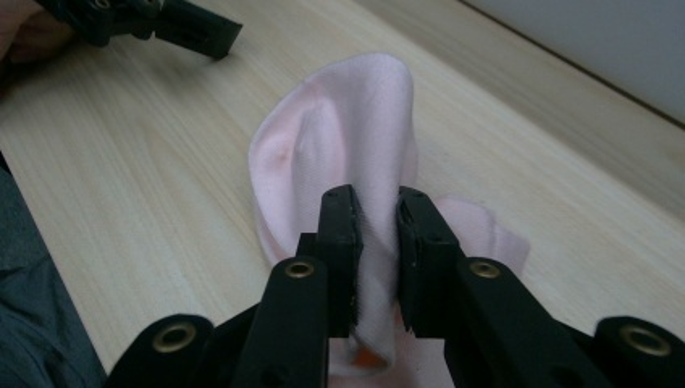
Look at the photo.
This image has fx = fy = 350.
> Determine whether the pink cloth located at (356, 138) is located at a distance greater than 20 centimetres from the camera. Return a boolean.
false
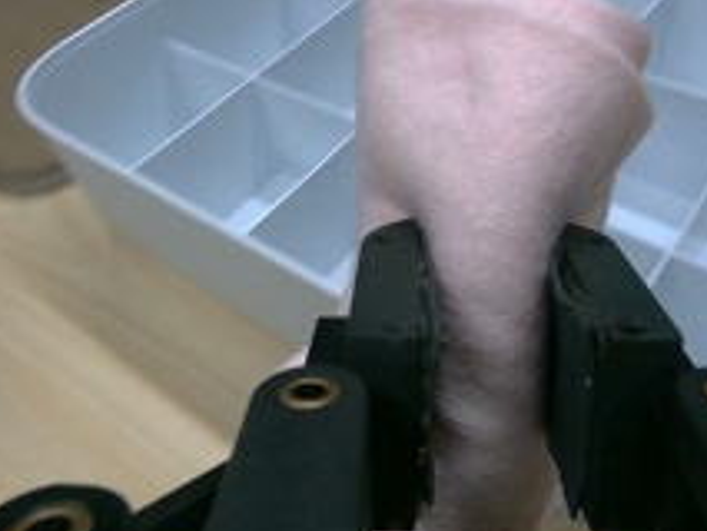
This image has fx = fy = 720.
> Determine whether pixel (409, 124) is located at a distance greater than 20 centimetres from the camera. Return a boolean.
false
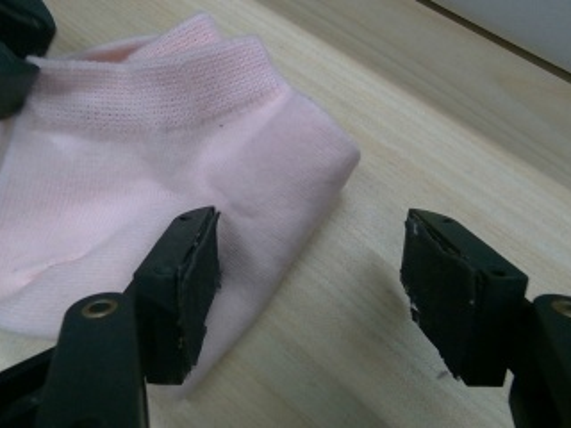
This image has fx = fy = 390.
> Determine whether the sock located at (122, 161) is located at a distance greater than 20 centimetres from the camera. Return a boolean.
false
